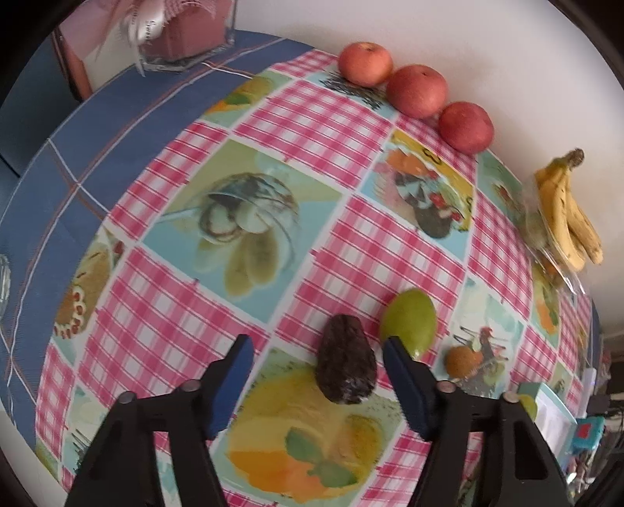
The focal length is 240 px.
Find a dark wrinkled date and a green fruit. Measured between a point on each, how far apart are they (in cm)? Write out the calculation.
Dark wrinkled date: pixel (345, 372), depth ~ 12.2 cm
Green fruit: pixel (410, 319), depth ~ 13.6 cm
Gap in the image plane ~ 4.9 cm
Depth gap = 13.6 - 12.2 = 1.4 cm
Total distance = sqrt(gap in the image plane**2 + depth gap**2) = sqrt(4.9**2 + 1.4**2) = 5.1 cm
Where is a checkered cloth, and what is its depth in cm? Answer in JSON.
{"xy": [317, 127], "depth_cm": 19.5}
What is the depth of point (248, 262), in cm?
15.6
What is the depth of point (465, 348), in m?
0.15
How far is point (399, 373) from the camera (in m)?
0.09
